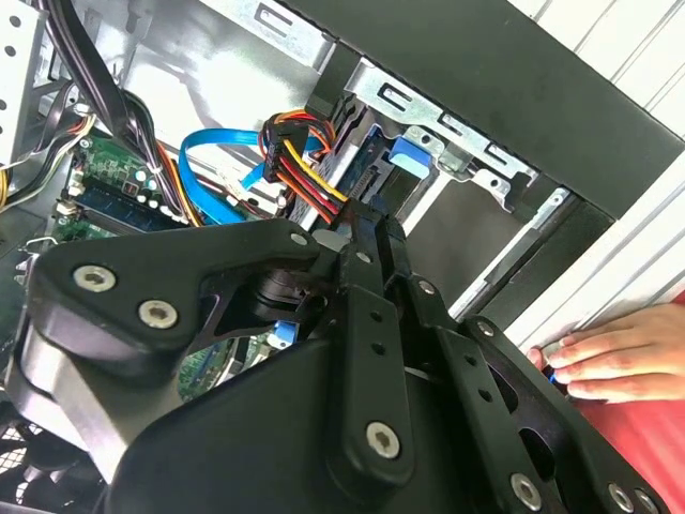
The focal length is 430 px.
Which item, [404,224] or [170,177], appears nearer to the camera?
[404,224]

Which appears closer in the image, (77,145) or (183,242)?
(183,242)

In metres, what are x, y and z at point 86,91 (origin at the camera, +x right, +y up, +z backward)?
(-0.115, 0.073, -0.190)

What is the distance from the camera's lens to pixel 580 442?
0.295 feet

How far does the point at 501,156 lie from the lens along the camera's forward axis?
6.39 inches

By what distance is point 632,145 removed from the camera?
6.13 inches

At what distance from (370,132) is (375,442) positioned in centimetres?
14.0

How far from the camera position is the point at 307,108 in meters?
0.15

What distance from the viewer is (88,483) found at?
0.34 m

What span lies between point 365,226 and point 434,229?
0.06 metres

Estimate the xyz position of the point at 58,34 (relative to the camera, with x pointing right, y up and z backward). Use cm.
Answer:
(-11.4, 8.9, -17.0)

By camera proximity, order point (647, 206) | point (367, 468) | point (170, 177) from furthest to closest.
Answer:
point (647, 206) → point (170, 177) → point (367, 468)

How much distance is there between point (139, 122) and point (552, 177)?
0.22 metres

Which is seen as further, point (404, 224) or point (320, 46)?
point (404, 224)

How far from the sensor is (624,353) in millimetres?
386

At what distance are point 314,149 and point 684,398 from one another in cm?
40.6

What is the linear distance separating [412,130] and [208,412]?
133 mm

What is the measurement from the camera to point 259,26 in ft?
0.45

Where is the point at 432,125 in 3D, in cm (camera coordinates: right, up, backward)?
(3.4, 4.7, -15.5)

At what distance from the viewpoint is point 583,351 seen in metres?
0.41

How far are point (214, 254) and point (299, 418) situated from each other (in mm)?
40

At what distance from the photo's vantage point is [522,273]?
184 mm

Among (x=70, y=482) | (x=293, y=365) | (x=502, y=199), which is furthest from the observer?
(x=70, y=482)
